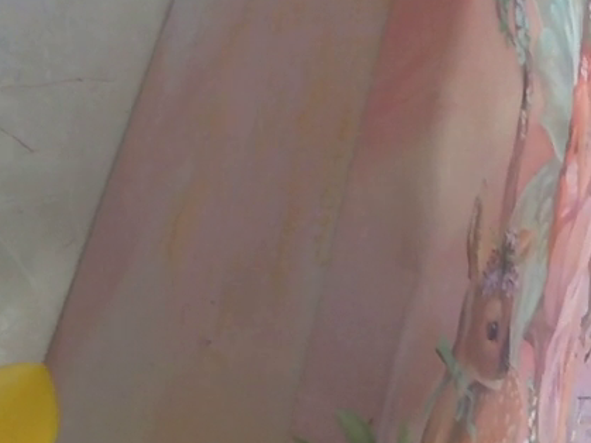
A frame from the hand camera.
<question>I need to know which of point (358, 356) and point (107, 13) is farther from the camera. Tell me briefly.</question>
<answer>Point (107, 13) is farther.</answer>
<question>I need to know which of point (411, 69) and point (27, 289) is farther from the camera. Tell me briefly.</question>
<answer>Point (27, 289) is farther.</answer>
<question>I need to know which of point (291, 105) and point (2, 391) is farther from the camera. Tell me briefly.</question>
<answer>Point (291, 105) is farther.</answer>
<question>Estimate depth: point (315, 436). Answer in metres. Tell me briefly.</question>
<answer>0.087 m from the camera.</answer>
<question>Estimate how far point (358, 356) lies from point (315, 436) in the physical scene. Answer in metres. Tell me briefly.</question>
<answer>Roughly 0.014 m in a straight line.</answer>
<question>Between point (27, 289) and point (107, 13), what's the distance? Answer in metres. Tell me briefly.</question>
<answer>Around 0.065 m, point to point.</answer>
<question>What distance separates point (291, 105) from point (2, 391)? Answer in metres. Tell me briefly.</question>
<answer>Around 0.067 m, point to point.</answer>
